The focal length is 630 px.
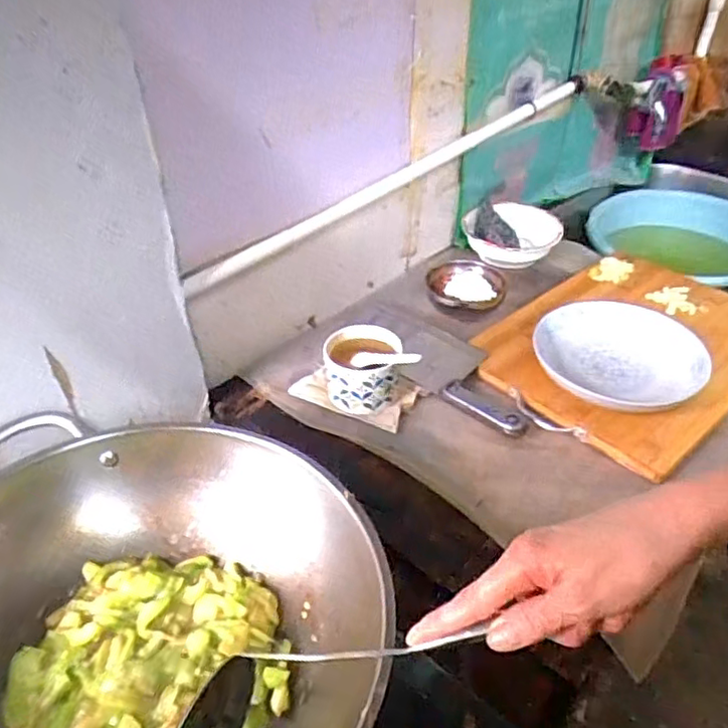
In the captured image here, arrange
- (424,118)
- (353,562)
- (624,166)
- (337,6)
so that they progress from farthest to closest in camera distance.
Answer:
(624,166)
(424,118)
(337,6)
(353,562)

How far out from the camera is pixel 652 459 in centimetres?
65.6

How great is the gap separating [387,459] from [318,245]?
314mm

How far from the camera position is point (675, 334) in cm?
77.5

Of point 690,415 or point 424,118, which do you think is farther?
point 424,118

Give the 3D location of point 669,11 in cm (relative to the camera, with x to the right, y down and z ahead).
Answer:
(56.2, -64.9, 116.7)

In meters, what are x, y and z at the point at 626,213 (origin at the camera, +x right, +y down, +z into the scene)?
(0.531, -0.304, 1.281)

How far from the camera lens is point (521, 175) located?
1.059 meters

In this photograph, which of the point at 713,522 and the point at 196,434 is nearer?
the point at 713,522

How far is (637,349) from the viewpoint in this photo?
2.512 ft

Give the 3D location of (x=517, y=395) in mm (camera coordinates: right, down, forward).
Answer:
(182, 38, 751)

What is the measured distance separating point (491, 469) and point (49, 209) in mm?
486

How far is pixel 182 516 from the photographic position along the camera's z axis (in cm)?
56.8

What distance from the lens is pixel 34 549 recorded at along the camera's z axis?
20.25 inches

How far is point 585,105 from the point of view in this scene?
1.096 m

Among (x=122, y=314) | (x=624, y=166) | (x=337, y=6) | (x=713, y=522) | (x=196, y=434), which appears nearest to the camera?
(x=713, y=522)

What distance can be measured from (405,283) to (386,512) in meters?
0.417

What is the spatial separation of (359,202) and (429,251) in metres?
0.245

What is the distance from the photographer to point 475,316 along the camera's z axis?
858mm

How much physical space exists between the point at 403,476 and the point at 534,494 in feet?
0.437

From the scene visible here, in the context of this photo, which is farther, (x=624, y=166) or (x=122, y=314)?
(x=624, y=166)

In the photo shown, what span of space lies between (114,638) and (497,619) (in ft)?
0.972

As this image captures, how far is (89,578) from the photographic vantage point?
53.2 cm
